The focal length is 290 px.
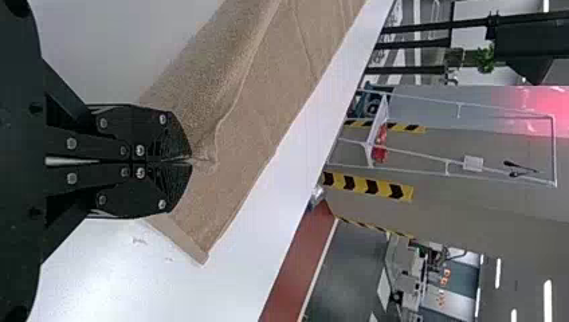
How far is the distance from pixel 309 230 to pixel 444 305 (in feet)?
35.799

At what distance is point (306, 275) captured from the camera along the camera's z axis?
8.993 ft

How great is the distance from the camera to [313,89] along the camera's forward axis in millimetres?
572

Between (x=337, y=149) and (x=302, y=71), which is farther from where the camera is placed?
(x=337, y=149)

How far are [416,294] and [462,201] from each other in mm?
7480

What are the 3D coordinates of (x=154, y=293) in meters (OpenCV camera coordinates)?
(-0.151, 0.151, 0.327)

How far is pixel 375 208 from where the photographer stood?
8.408 feet

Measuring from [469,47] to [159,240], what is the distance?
10.386 meters

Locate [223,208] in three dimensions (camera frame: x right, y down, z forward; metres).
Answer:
(-0.090, 0.067, 0.401)

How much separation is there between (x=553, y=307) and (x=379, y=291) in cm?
271.5

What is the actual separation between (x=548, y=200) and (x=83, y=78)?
242.9 centimetres

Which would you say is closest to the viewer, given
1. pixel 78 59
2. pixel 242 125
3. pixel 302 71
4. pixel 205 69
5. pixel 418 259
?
pixel 78 59

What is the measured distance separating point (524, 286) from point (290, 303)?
6.544m

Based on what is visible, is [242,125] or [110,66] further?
[242,125]

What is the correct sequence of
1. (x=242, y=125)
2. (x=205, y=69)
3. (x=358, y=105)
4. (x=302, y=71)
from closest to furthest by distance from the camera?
(x=205, y=69)
(x=242, y=125)
(x=302, y=71)
(x=358, y=105)

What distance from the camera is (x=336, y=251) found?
337.7cm

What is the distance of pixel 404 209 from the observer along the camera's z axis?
2363mm

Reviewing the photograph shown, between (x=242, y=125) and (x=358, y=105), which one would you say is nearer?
(x=242, y=125)

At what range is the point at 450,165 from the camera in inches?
86.88

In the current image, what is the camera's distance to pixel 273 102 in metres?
0.464

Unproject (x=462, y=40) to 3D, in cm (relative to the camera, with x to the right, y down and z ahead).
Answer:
(505.8, -346.6, 842.1)

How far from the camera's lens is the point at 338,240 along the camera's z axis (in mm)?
3424

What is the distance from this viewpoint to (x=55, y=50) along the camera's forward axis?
0.739 ft
